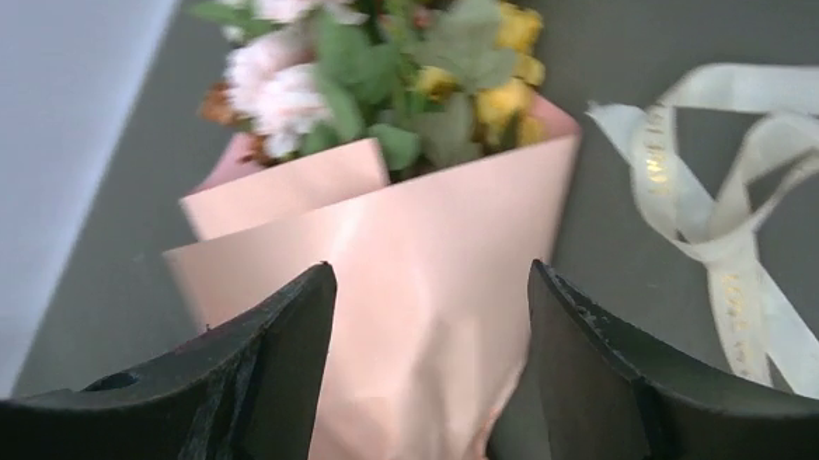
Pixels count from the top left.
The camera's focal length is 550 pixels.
Need the left-right offset of the yellow peony near (520, 25) wrt the fingertips. A rough figure will do.
right by 5 cm
Check: the bouquet near (398, 153) lies to the left of the end effector? (yes/no)
yes
what depth is the bouquet near (398, 153) at
A rough figure will do.
about 34 cm
